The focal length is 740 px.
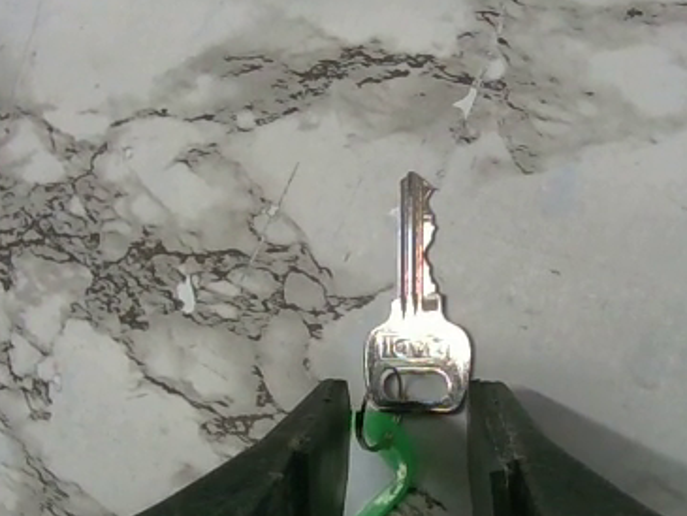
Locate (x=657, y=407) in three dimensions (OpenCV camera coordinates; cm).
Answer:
(5.9, 2.8, 13.2)

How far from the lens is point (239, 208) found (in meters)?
0.191

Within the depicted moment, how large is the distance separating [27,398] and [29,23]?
113 millimetres

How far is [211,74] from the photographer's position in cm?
20.2

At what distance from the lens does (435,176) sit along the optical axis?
0.164m

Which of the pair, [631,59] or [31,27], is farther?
[31,27]

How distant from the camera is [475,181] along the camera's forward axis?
159mm

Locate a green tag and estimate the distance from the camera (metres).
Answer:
[377, 499], 0.159 metres

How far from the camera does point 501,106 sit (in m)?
0.158

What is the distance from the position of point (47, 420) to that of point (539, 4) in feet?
0.552

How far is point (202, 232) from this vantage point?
0.642 feet

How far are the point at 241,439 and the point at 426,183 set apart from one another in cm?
7.5

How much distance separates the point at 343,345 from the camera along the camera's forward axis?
0.556 feet

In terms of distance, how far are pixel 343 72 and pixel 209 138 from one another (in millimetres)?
41

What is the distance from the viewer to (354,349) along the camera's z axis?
0.550 feet

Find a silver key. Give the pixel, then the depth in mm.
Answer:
(418, 319), 161 mm

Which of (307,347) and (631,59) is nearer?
(631,59)

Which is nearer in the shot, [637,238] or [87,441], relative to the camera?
[637,238]

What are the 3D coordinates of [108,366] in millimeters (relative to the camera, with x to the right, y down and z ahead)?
(-62, 29, 206)
